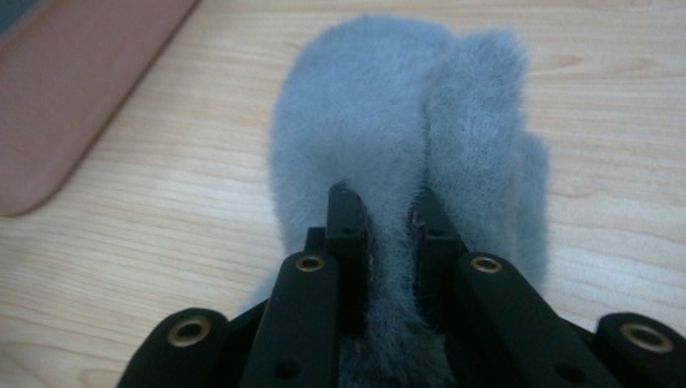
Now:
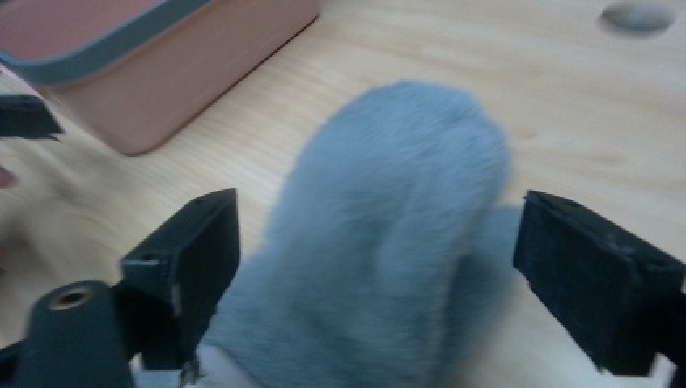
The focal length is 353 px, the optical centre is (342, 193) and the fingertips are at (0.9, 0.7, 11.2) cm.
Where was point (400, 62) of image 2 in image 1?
[322, 17]
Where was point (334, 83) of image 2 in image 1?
[254, 58]
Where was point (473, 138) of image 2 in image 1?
[482, 44]
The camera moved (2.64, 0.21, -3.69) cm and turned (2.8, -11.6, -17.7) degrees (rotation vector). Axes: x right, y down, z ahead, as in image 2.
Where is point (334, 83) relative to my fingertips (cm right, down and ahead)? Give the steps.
Match in image 1: (254, 58)
Lens distortion: small
With the camera's turn undone = (254, 58) rotated by (-2.8, 11.6, 17.7) degrees = (368, 71)
Disparity in x = 368 - 334 = 34 px
Pixels from centre = 368 - 342 = 26 px
Depth = (focal length · move right - pixels from centre · move ahead) / disparity = (353 · 2.64 - 26 · (-3.69)) / 34 = (931.92 - (-95.94)) / 34 = 1027.86 / 34 = 30.2 cm
Right of the camera = (x - centre x) · depth / focal length = (334 - 342) · 30.2 / 353 = -0.7 cm
Down from the camera = (y - centre y) · depth / focal length = (83 - 193) · 30.2 / 353 = -9.4 cm
Offset = (right, down, depth) - fingertips = (-0.7, -9.4, 30.2) - (0.9, 0.7, 11.2) = (-1.6, -10.1, 19.0) cm
Between the fingers? no
